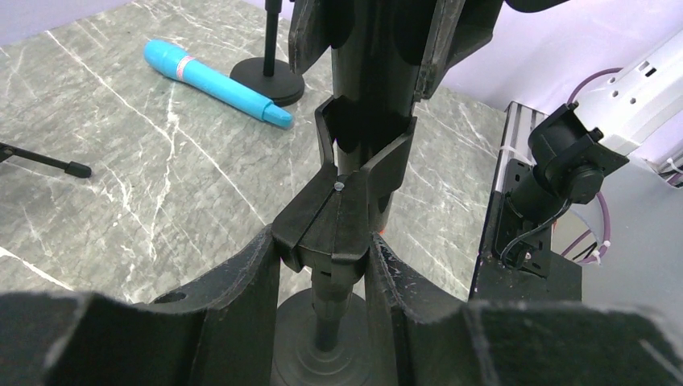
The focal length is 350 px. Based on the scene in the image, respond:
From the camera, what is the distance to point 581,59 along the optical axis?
57.9 centimetres

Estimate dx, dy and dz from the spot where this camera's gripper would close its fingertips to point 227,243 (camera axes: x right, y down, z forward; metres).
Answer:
(-0.112, 0.033, 0.214)

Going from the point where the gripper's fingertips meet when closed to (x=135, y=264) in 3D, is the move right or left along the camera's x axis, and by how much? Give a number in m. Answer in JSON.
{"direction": "left", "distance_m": 0.189}

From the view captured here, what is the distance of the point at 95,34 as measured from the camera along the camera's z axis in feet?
1.794

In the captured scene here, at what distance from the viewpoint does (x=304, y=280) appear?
90 mm

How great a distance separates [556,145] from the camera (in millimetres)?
378

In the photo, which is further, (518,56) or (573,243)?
(518,56)

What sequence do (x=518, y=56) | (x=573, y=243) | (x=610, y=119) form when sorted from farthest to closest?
(x=518, y=56) → (x=573, y=243) → (x=610, y=119)

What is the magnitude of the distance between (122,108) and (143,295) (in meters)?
0.273

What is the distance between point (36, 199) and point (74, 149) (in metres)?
0.074

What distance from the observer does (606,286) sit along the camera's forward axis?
16.60 inches

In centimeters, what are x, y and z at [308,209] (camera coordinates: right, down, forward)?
(-1.2, 0.6, 13.6)

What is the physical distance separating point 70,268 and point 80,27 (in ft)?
1.452

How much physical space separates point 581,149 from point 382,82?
0.317 metres

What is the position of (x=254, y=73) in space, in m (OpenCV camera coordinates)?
(-0.131, -0.187, 0.532)

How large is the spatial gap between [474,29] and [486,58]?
566 mm

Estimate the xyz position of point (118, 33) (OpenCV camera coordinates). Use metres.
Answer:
(-0.361, -0.264, 0.560)

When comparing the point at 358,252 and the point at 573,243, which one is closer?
the point at 358,252

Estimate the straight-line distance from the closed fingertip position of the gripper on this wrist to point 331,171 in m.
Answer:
0.028

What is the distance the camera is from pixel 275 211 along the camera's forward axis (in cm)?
40.0

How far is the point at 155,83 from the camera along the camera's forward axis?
0.500m

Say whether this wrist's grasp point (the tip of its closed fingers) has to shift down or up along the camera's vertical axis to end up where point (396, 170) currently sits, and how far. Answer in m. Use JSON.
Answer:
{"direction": "up", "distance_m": 0.029}

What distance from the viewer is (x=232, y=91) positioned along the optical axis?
0.480 meters

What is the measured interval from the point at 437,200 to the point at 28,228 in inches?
17.70

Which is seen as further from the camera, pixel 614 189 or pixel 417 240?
pixel 614 189

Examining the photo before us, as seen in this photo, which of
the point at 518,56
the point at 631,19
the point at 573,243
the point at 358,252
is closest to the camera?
the point at 358,252

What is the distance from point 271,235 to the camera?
4.98 inches
